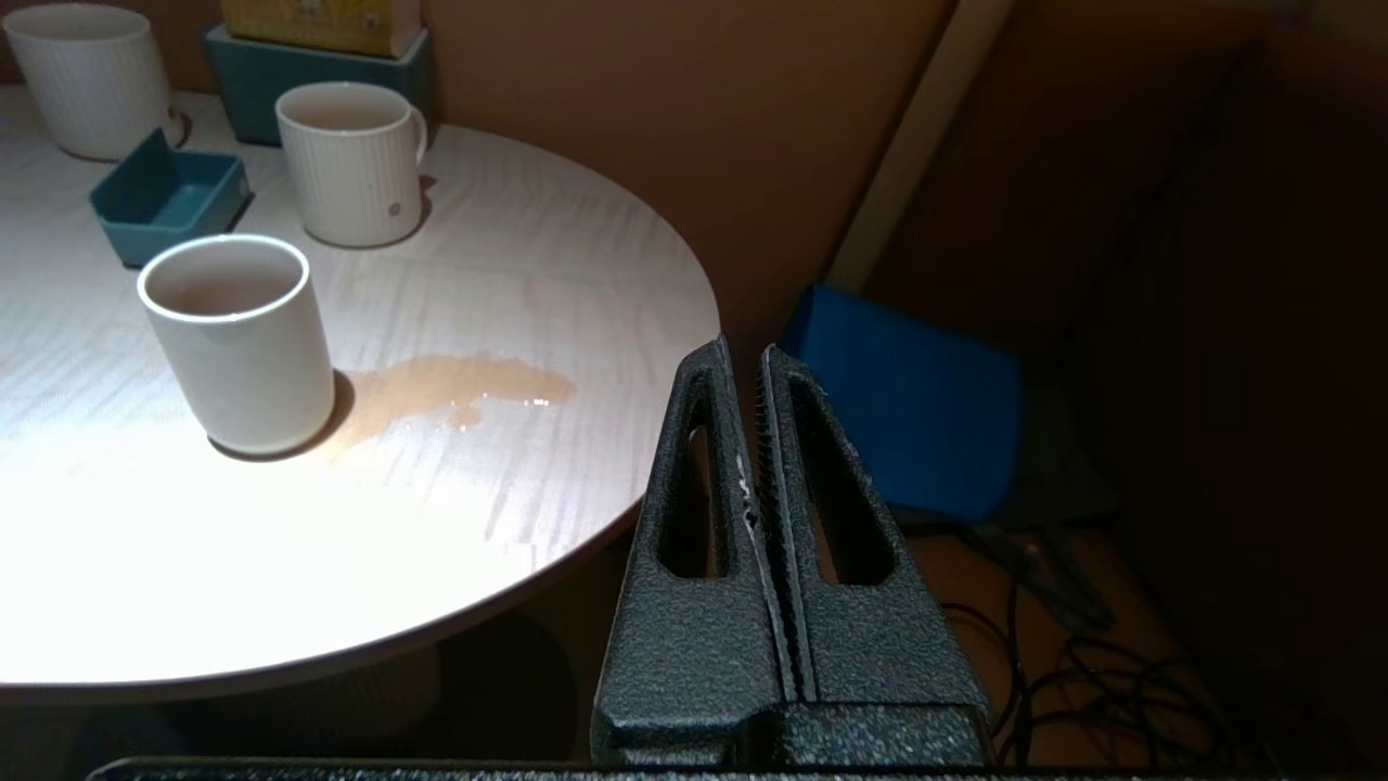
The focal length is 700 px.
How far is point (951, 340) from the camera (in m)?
0.879
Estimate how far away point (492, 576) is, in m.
0.357
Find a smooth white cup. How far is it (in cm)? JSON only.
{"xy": [247, 318], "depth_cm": 32.5}
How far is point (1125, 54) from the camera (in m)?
0.691
